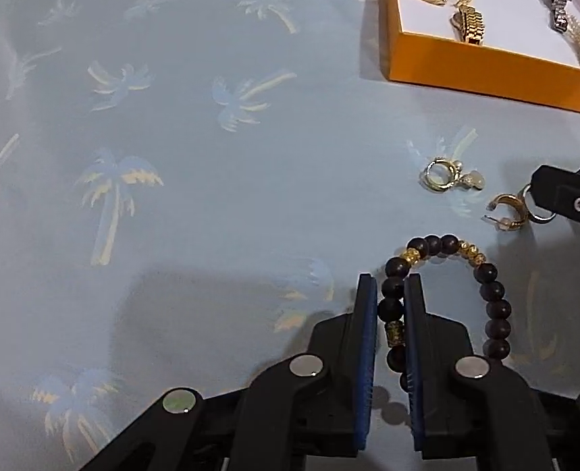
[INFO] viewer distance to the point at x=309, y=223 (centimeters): 16.7
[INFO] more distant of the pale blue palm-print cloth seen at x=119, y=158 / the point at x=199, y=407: pale blue palm-print cloth seen at x=119, y=158
